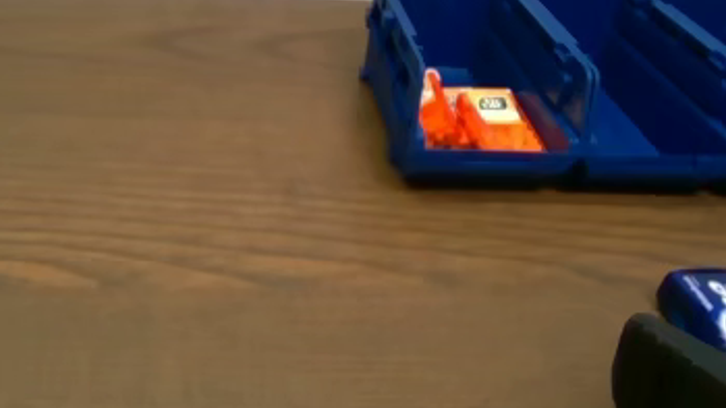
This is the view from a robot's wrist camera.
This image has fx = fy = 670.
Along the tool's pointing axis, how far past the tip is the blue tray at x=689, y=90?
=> 327 mm
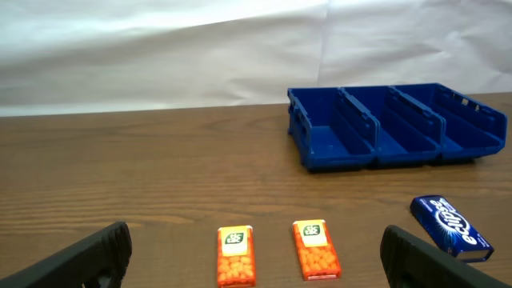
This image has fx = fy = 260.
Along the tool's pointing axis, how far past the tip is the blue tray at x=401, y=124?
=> 365 mm
